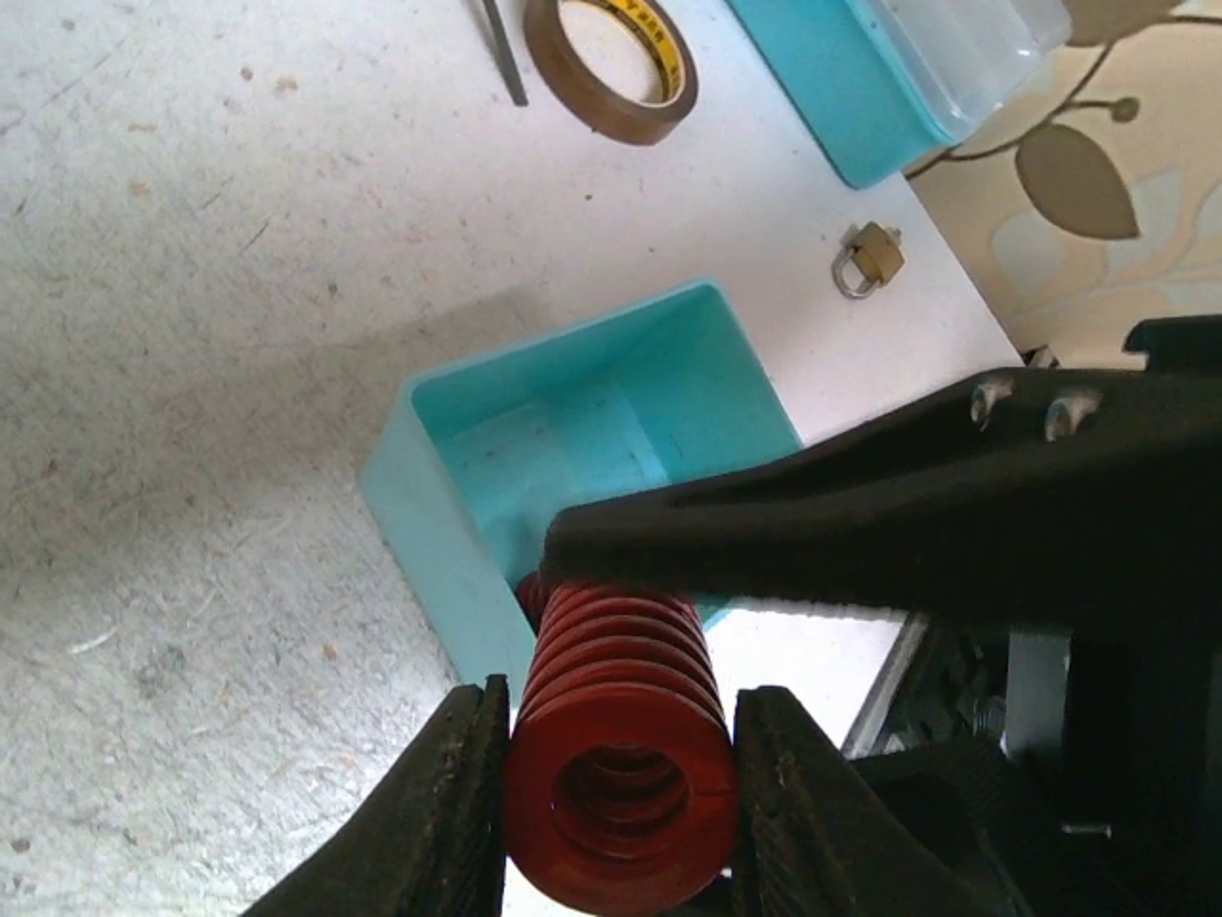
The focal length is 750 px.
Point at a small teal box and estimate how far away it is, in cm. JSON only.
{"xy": [646, 396], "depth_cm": 32.6}
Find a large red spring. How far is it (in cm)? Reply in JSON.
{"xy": [621, 788], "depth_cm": 9.5}
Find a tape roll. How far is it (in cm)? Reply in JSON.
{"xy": [621, 119], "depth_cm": 37.2}
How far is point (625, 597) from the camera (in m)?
0.11
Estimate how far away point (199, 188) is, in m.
0.26
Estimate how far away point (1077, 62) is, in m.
0.50
